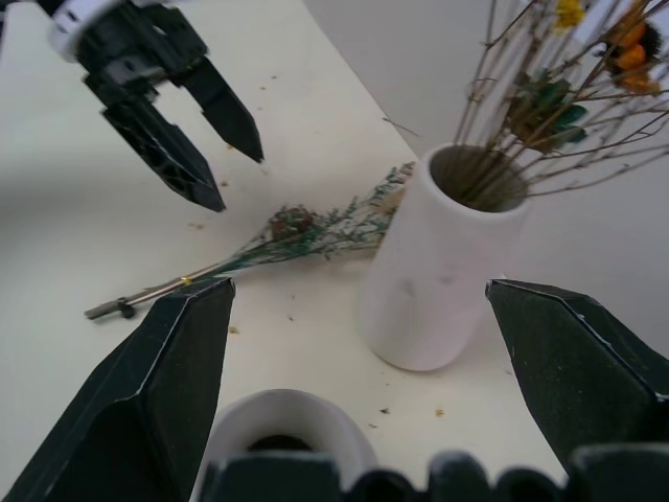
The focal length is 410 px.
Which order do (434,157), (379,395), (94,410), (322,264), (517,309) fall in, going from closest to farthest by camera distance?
(94,410) → (517,309) → (434,157) → (379,395) → (322,264)

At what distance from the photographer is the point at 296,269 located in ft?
1.049

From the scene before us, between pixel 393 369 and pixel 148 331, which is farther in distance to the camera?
pixel 393 369

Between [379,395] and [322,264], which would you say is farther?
[322,264]

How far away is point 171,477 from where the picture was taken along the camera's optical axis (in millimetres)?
64

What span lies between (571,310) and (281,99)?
44.2cm

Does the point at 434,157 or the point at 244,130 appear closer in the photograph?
the point at 434,157

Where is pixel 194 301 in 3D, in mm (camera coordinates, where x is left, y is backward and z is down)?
(25, -77, 9)

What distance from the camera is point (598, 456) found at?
0.047 metres

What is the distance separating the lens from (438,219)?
0.631 feet

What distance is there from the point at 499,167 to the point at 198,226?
0.758 feet

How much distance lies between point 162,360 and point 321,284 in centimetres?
25.3

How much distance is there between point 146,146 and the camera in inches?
8.35

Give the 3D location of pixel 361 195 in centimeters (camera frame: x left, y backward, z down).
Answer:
(-2.8, -37.7, -5.1)

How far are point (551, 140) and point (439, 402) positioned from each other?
17.2 cm

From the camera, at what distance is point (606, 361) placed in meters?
0.064

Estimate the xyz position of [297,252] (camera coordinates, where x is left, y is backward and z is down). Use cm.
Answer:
(2.4, -30.8, 0.1)

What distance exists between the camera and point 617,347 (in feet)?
0.211

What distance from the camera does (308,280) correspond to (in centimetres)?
31.5

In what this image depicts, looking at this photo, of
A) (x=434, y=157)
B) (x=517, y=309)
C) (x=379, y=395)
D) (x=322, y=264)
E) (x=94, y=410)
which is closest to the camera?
(x=94, y=410)

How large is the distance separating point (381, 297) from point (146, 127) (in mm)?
159

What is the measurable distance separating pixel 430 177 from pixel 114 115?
16.1cm

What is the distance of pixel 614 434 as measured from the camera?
0.206 feet
